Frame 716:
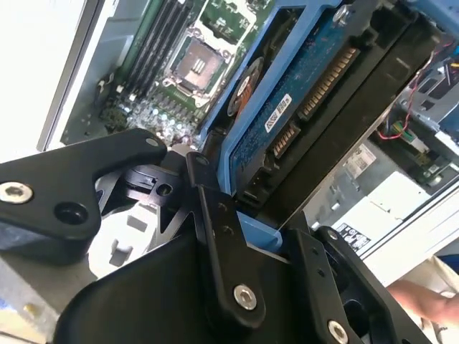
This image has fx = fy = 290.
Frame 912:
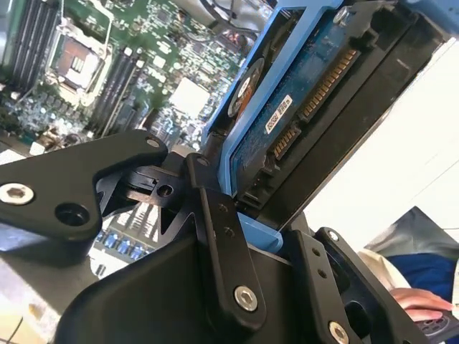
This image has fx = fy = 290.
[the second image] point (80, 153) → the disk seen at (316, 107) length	76 mm.
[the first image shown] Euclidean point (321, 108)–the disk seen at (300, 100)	8 mm.
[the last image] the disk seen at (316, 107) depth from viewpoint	94 mm.
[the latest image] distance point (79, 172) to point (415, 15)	103 mm.
